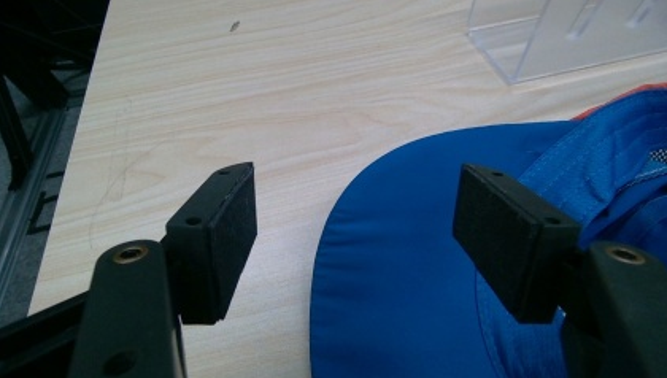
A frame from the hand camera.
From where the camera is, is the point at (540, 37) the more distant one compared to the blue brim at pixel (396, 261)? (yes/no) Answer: Yes
